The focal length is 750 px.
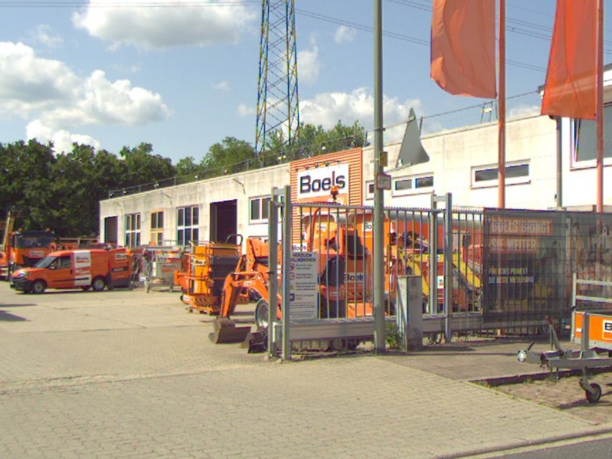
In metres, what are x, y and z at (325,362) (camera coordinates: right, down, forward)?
(0.28, 1.80, 10.58)

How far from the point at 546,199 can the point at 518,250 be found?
10116 mm

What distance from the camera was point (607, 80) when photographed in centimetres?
1924

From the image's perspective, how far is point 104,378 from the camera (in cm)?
999

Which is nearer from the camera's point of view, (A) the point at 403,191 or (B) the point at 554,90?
(B) the point at 554,90

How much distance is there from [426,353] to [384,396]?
2.68m

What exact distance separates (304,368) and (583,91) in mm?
7872

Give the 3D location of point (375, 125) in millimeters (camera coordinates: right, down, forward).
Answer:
(951, -1373, 10401)

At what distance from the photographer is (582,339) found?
8.32 m

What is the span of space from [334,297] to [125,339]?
6.26 metres

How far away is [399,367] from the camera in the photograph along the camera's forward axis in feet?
32.3

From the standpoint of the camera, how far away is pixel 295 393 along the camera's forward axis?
28.5 feet

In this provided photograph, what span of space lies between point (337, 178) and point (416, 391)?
73.4ft

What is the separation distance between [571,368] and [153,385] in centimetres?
486

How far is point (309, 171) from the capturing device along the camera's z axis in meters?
32.4

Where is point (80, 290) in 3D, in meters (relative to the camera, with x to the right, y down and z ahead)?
(-10.21, 2.64, 33.99)

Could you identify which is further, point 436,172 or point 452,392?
point 436,172

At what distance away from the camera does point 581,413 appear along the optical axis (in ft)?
26.2

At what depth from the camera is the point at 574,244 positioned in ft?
42.5

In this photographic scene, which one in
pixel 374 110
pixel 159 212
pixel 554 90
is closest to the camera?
pixel 374 110

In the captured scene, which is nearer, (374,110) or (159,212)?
(374,110)

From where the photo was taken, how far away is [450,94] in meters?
12.8

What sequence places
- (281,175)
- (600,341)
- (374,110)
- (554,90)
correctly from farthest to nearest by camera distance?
(281,175) > (554,90) > (374,110) > (600,341)
